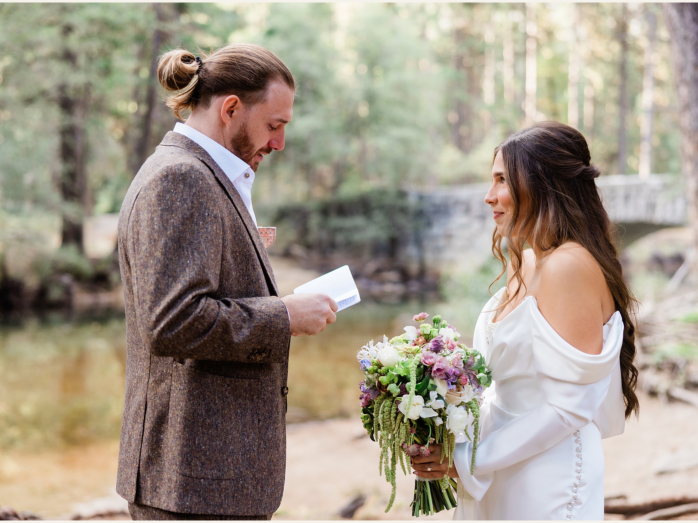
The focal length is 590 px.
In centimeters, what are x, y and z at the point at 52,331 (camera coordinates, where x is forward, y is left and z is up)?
(1305, 649, -154)

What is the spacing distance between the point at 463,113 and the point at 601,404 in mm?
32218

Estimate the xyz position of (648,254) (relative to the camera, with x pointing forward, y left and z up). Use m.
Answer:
(21.34, -10.92, 0.25)

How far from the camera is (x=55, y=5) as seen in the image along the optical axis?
45.6 ft

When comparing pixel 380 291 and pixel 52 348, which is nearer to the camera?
pixel 52 348

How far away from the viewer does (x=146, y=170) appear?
1.64 metres

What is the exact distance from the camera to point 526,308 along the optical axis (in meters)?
2.01

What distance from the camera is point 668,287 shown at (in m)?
13.8

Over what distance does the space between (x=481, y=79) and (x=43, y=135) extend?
24.9 metres

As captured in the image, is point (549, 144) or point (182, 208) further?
point (549, 144)

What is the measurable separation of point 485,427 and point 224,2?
71.2 feet

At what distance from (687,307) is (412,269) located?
1158 cm

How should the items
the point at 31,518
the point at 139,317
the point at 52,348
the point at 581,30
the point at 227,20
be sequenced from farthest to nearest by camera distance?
the point at 581,30 > the point at 227,20 > the point at 52,348 > the point at 31,518 > the point at 139,317

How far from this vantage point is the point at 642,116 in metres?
26.1

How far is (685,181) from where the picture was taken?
7.36 m

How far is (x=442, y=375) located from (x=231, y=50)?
47.9 inches

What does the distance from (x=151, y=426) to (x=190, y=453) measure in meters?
0.14

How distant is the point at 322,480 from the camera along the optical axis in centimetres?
624

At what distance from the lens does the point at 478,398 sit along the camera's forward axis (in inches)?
79.9

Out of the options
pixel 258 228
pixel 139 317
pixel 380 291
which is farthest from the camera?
pixel 380 291

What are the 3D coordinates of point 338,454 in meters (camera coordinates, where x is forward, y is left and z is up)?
(7.01, 0.13, -2.29)

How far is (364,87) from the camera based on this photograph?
20.6 m

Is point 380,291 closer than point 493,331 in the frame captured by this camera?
No
